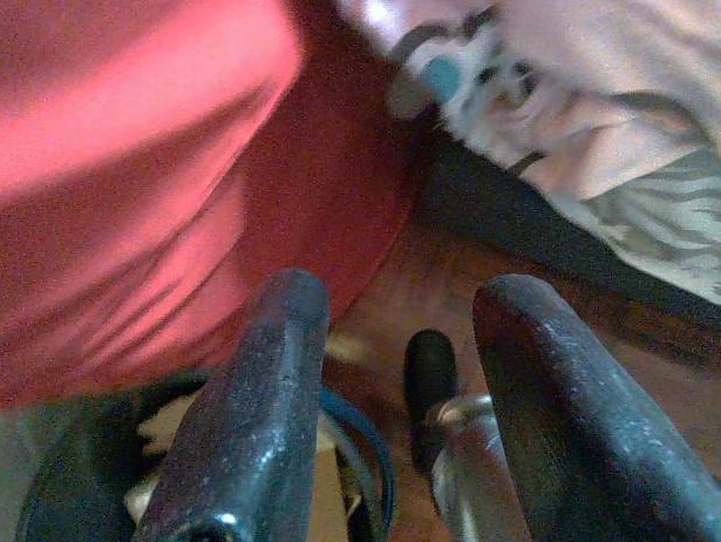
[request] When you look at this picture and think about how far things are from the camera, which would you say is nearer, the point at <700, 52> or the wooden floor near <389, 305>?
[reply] the point at <700, 52>
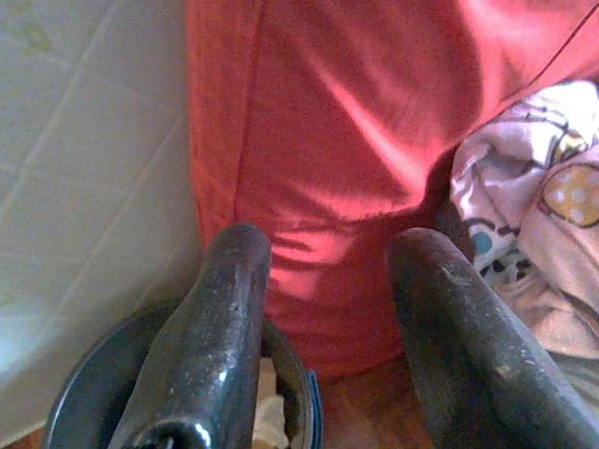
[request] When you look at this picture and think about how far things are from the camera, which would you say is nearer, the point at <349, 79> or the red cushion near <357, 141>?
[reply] the point at <349, 79>
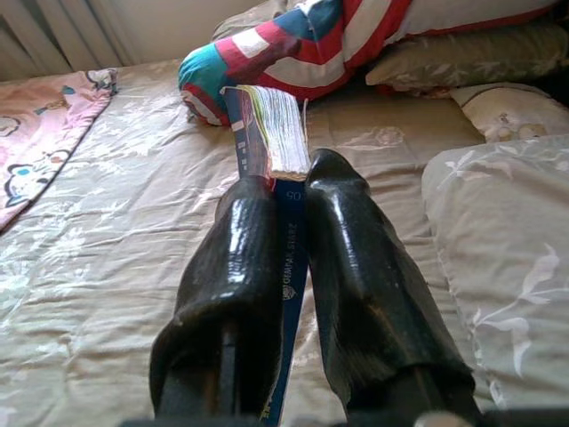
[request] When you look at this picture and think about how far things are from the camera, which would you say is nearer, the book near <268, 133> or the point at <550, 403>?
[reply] the book near <268, 133>
